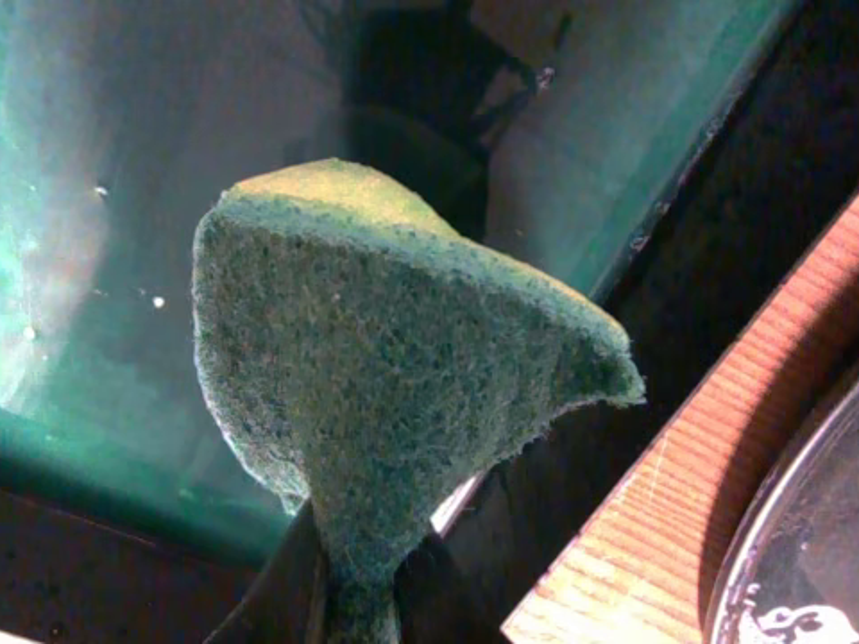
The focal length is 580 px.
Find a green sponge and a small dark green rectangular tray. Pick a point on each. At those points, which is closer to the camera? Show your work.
Green sponge: pixel (383, 374), depth ≈ 7.2 cm
Small dark green rectangular tray: pixel (142, 197), depth ≈ 14.4 cm
Comparison: 7.2 < 14.4
Closer: green sponge
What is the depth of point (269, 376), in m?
0.082
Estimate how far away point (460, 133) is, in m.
0.135
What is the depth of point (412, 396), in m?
0.072
